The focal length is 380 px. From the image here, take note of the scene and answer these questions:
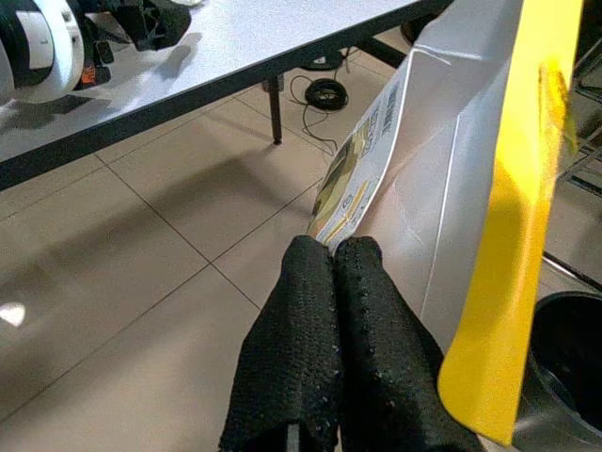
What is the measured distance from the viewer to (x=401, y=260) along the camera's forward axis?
106 mm

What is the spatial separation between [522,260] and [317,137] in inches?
48.84

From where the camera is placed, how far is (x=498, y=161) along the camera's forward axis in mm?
68

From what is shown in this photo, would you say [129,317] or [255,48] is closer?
[255,48]

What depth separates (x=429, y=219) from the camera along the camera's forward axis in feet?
0.332

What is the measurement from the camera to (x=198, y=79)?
246 mm

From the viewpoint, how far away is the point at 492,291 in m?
0.060

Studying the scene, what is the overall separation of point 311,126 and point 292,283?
1.280 meters

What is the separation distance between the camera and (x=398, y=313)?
2.60 inches

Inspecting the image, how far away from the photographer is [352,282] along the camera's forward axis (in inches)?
2.89

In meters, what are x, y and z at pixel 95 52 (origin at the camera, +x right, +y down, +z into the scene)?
(-0.114, -0.094, 0.208)

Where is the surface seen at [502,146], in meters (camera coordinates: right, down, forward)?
(0.036, -0.014, 0.068)

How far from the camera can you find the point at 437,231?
9.6 centimetres

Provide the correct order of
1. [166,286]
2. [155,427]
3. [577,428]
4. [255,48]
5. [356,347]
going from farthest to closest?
1. [166,286]
2. [155,427]
3. [577,428]
4. [255,48]
5. [356,347]

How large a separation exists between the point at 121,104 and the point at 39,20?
0.058 m

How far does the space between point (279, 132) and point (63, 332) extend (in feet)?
2.663

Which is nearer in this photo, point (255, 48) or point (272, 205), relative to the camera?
point (255, 48)

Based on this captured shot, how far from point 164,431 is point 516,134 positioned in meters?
0.873

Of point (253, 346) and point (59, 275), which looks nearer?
point (253, 346)

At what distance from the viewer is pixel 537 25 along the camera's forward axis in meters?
0.076

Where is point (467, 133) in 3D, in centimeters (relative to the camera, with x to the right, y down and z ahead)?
(4.4, -2.4, 10.0)

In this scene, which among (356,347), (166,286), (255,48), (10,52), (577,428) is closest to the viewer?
(356,347)

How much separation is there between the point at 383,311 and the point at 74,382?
964 mm
